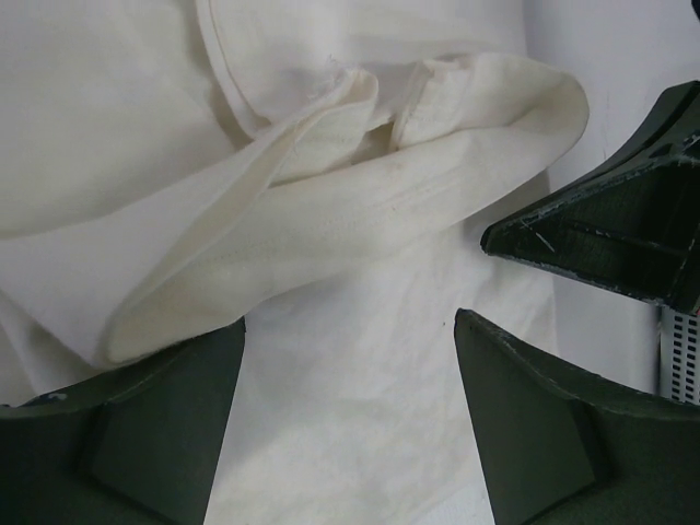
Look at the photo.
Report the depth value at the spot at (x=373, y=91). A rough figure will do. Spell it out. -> one hundred forty-four millimetres
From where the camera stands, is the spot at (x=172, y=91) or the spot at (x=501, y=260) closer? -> the spot at (x=172, y=91)
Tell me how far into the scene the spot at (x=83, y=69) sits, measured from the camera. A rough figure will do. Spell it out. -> one hundred thirteen millimetres
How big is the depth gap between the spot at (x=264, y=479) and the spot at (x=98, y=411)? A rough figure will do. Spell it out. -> eighty-nine millimetres
